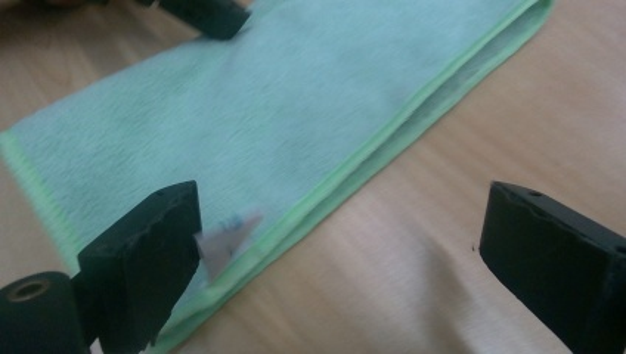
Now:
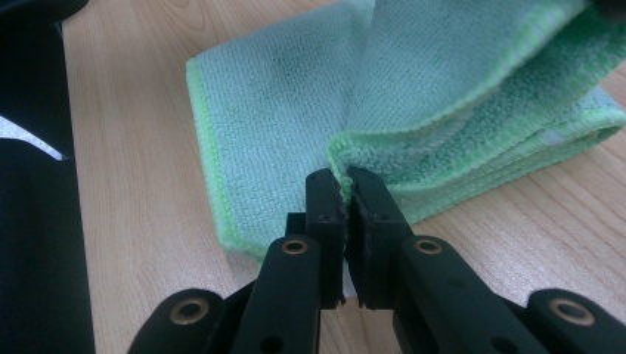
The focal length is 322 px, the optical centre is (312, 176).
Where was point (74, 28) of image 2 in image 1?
out of view
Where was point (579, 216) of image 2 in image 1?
[381, 228]
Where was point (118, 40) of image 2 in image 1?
out of view
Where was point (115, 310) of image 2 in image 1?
out of view
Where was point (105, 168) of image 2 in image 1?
out of view
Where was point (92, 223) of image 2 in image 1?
out of view
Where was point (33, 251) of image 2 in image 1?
out of view
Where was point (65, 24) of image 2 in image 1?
out of view
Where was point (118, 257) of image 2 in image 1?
out of view
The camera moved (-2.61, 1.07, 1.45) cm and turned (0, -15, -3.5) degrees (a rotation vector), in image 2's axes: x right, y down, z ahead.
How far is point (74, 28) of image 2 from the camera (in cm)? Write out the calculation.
In image 1: out of view, so can't triangulate
Depth ≈ 26.6 cm
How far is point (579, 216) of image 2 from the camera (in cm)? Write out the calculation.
In image 1: (381, 228)
Lens distortion: small
With the camera's turn undone = (381, 228) rotated by (0, 15, 3.5) degrees = (473, 240)
Shift in x = 473 - 579 = -106 px
Pixels from centre = 473 - 312 = 161 px
Depth = (focal length * move right - pixels from centre * move ahead) / shift = (322 * (-2.61) - 161 * 1.45) / (-106) = (-840.42 - 233.45) / (-106) = -1073.87 / (-106) = 10.1 cm
